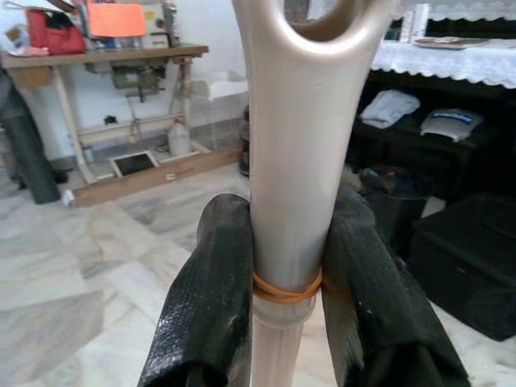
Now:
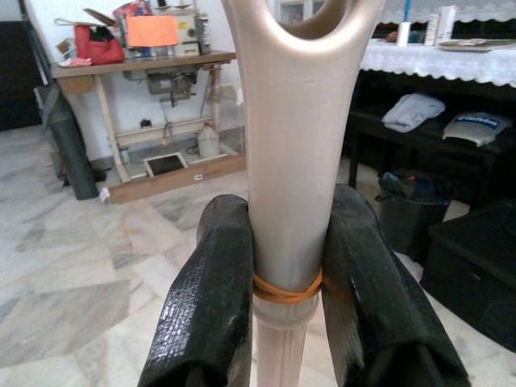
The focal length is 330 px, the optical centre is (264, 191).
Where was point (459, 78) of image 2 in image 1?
[435, 75]
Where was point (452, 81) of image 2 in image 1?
[429, 77]
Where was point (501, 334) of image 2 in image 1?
[484, 325]
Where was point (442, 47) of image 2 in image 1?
[418, 44]
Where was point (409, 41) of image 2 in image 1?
[385, 38]
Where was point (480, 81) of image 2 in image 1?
[455, 78]
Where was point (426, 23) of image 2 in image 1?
[400, 20]
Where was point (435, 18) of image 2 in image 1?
[410, 15]
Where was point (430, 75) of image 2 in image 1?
[407, 71]
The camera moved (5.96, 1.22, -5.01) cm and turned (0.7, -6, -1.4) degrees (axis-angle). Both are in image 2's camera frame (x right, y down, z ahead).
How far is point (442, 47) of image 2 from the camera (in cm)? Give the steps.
Same point in image 1: (418, 44)
Lens distortion: small
With the camera's turn undone = (418, 44) rotated by (-0.7, 6, 1.4) degrees = (465, 45)
Disparity in x = 465 - 442 = 23 px
Pixels from centre = 465 - 264 = 201 px
Depth = (focal length × move right - pixels from centre × move ahead) / disparity = (330 × 5.96 - 201 × (-5.01)) / 23 = (1966.8 - (-1007.01)) / 23 = 2973.81 / 23 = 129.3 cm
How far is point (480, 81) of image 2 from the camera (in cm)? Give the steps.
Same point in image 1: (455, 78)
Lens distortion: small
With the camera's turn undone = (455, 78) rotated by (-0.7, 6, 1.4) degrees = (506, 80)
Disparity in x = 506 - 480 = 26 px
Pixels from centre = 506 - 264 = 242 px
Depth = (focal length × move right - pixels from centre × move ahead) / disparity = (330 × 5.96 - 242 × (-5.01)) / 26 = (1966.8 - (-1212.42)) / 26 = 3179.22 / 26 = 122.3 cm
